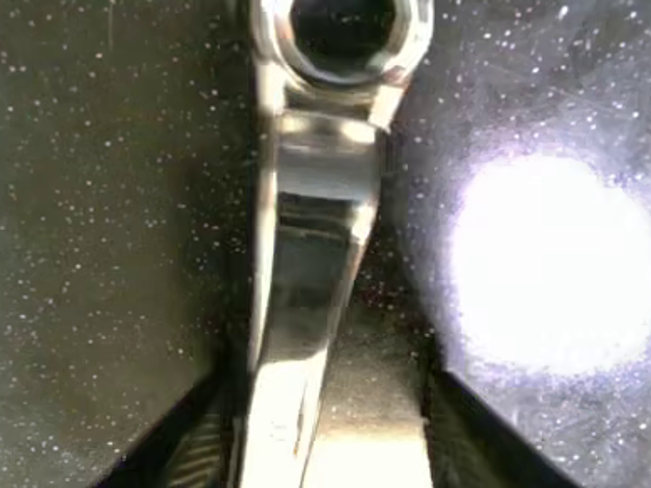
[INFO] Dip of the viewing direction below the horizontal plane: 69°
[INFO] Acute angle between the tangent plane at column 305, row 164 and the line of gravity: 77°
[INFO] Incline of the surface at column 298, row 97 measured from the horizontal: 16°
